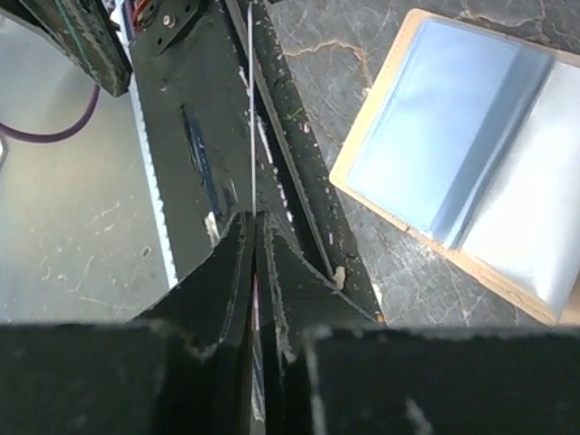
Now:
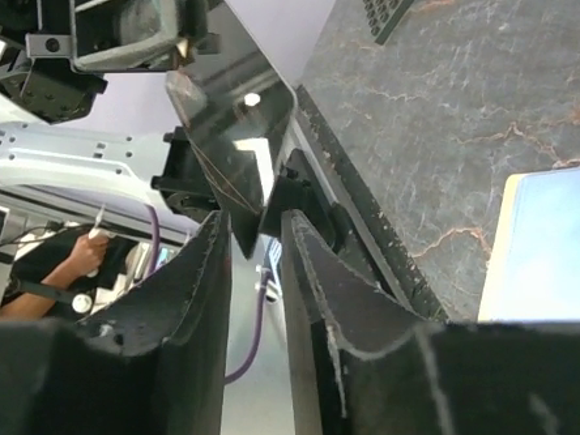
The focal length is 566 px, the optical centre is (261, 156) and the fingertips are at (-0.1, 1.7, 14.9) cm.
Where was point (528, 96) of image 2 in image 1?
out of view
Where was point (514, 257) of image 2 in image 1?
[396, 101]
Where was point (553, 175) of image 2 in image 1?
[460, 31]
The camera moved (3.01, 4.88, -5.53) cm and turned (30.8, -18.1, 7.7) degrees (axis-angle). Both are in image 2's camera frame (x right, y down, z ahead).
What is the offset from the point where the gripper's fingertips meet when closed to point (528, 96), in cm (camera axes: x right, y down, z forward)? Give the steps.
Same point in image 1: out of view, so can't triangulate
Depth ≈ 33.0 cm
Right of the camera = (x − centre x) × depth / focal length = (528 − 261) × 33.0 / 566 = 15.6 cm
Down from the camera = (y − centre y) × depth / focal length = (96 − 156) × 33.0 / 566 = -3.5 cm
Offset = (right, down, depth) − fingertips = (15.6, -3.5, 33.0) − (-0.1, 1.7, 14.9) = (15.7, -5.2, 18.1) cm
Is that point where the fingertips would close? no
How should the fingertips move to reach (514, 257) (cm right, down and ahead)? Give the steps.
Same point in image 1: (396, 101)
Lens distortion: small
With the camera's turn undone = (396, 101) rotated by (-30.8, 18.1, -7.7) degrees = (650, 403)
Disparity in y = 403 − 257 = 146 px
Pixels from centre = 403 − 156 = 247 px
Depth = (focal length × move down − pixels from centre × move ahead) / disparity = (566 × 4.88 − 247 × (-5.53)) / 146 = (2762.08 − (-1365.91)) / 146 = 4127.99 / 146 = 28.3 cm
Right of the camera = (x − centre x) × depth / focal length = (514 − 261) × 28.3 / 566 = 12.7 cm
Down from the camera = (y − centre y) × depth / focal length = (257 − 156) × 28.3 / 566 = 5.1 cm
Offset = (right, down, depth) − fingertips = (12.7, 5.1, 28.3) − (-0.1, 1.7, 14.9) = (12.8, 3.4, 13.4) cm
Is that point where the fingertips would close? no
